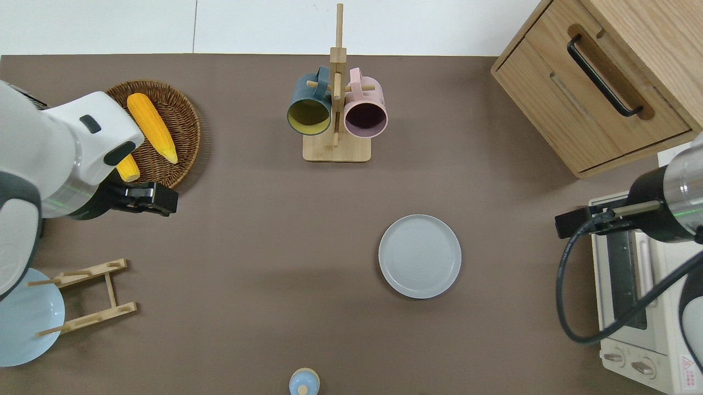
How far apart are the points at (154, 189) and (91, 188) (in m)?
0.086
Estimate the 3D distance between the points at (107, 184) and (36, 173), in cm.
10.2
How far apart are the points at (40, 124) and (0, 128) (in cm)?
3.7
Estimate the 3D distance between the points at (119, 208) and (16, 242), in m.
0.191
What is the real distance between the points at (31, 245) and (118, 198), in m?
0.148
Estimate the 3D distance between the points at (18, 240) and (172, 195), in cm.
22.8
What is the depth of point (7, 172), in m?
0.259
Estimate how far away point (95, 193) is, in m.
0.382
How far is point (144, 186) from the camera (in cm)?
47.8
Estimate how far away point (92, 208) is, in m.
0.394
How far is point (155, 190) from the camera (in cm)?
44.5
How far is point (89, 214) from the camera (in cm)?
40.2
